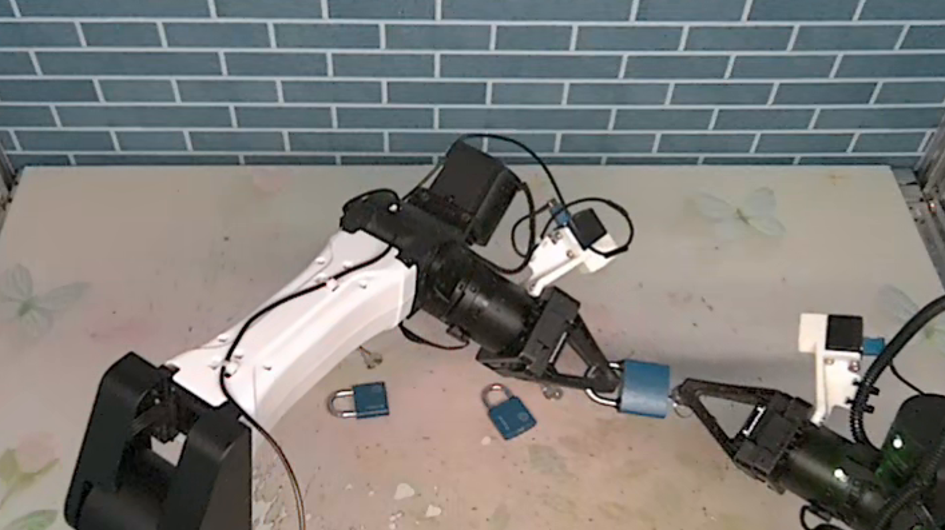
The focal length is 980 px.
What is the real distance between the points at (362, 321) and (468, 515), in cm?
37.7
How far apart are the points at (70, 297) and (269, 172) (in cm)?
29.0
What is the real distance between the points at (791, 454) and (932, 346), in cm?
44.6
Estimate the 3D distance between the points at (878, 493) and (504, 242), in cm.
33.1
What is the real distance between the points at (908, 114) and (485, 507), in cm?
72.5
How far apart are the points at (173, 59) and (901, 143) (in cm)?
90.4
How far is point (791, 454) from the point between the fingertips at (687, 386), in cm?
10.5
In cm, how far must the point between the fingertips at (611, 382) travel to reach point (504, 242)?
14.6
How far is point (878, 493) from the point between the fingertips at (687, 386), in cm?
16.7
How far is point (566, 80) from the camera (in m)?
1.162
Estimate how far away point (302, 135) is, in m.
1.230
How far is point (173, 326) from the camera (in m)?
1.092
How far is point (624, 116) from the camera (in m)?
1.205
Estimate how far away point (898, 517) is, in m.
0.652
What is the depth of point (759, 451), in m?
0.723
